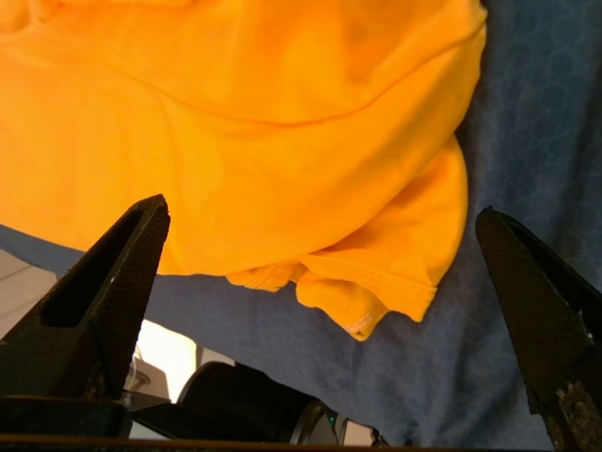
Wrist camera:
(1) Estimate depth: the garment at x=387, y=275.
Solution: Maybe 141 mm.
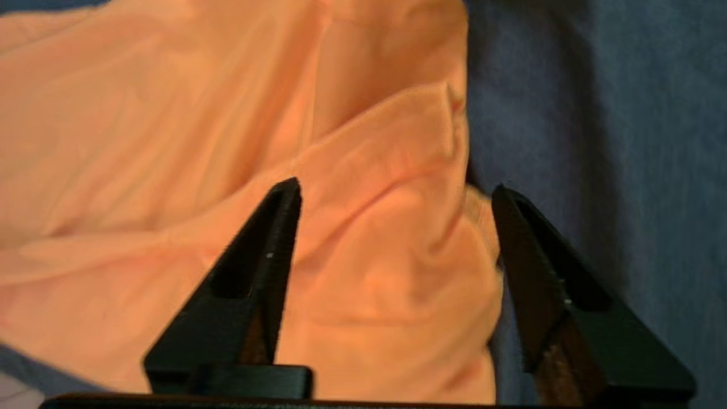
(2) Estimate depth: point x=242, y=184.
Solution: Maybe 219 mm.
